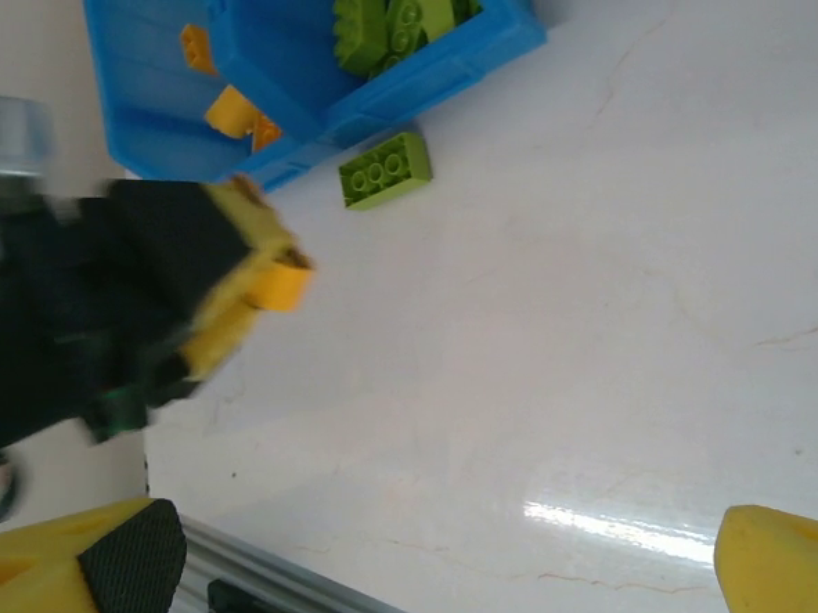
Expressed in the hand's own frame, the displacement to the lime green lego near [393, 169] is 0.034m left, 0.006m up and 0.304m forward.
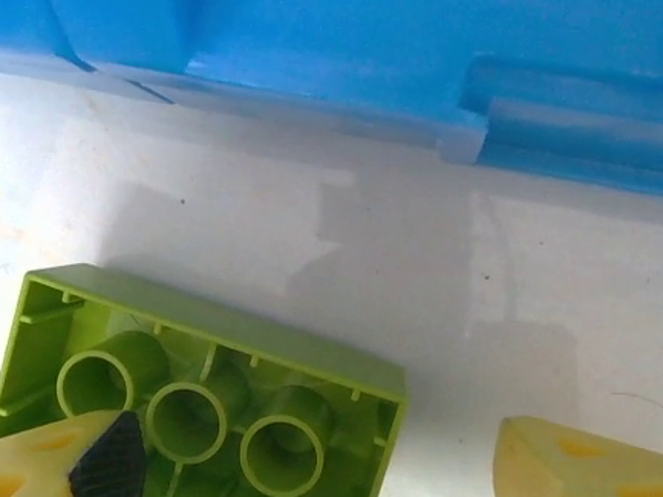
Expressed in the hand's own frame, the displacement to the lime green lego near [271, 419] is 0.007m left, 0.002m up and 0.003m forward.
